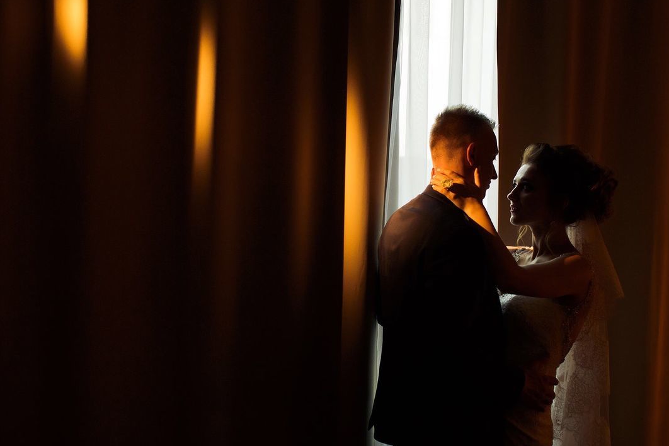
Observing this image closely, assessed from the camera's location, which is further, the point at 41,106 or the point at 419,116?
the point at 419,116

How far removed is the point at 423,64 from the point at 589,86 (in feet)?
2.59

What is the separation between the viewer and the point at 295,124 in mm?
1937

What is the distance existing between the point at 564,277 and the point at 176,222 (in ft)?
4.16

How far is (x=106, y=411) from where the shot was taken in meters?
1.76

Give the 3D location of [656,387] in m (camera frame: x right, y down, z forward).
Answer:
(1.41, 0.72, 2.38)

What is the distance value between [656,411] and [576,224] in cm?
113

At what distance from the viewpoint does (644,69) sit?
236 cm

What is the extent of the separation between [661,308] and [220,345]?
1.90 metres

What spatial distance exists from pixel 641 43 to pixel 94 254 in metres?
2.33

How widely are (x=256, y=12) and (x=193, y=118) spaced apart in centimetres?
43

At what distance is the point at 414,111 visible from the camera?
6.60 feet

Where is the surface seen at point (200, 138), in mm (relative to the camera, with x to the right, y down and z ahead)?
(-451, -282, 1858)

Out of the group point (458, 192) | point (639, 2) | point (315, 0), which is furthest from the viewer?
point (639, 2)

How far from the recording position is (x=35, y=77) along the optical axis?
1.69m

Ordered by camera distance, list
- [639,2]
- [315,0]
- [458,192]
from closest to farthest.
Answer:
[458,192]
[315,0]
[639,2]

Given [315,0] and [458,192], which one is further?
[315,0]

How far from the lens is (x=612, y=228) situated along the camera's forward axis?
2.38m

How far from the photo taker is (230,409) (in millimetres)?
1883

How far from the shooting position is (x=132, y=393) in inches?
70.5

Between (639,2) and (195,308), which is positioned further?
(639,2)

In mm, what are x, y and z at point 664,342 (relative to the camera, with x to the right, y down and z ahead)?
(1463, 530, 2413)

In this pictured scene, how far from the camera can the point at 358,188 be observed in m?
1.94
